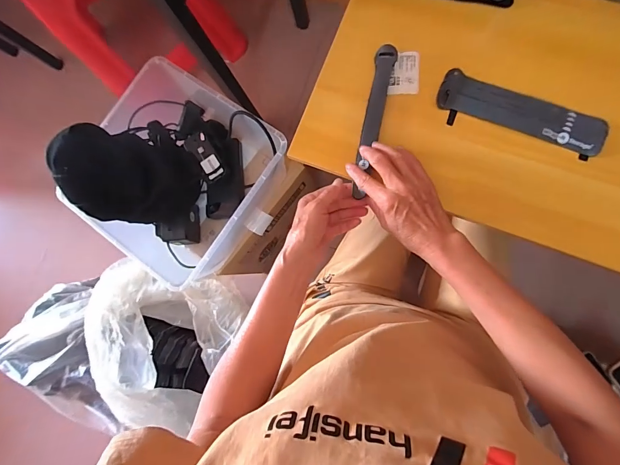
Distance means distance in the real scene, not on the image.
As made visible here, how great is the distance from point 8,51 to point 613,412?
68.21 inches

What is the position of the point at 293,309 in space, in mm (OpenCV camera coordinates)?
(-18, 88, 397)

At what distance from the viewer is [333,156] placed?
1.429 feet

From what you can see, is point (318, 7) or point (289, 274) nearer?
point (289, 274)

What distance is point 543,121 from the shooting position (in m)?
0.402

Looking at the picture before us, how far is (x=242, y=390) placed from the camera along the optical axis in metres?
0.362

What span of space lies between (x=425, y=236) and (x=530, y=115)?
208 mm

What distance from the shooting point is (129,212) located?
1.971 ft

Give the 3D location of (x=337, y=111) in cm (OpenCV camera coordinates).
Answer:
(3.8, -16.3, 45.3)

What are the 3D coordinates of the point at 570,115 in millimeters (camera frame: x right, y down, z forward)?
(320, -144, 404)

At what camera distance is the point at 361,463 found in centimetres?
19.9

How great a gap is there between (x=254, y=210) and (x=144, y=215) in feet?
0.625

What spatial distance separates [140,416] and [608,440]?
563 mm

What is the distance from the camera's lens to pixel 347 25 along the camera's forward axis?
1.493 feet

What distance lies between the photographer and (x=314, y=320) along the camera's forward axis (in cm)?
46.1

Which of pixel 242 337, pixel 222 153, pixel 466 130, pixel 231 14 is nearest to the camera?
pixel 242 337

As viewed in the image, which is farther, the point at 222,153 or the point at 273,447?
the point at 222,153

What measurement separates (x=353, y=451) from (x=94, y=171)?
574 millimetres

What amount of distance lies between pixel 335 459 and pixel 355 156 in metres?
0.330

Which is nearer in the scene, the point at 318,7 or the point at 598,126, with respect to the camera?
the point at 598,126

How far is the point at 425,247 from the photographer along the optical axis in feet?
1.241

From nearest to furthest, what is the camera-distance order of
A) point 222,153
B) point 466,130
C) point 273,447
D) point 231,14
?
point 273,447 < point 466,130 < point 222,153 < point 231,14

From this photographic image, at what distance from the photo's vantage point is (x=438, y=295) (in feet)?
1.720
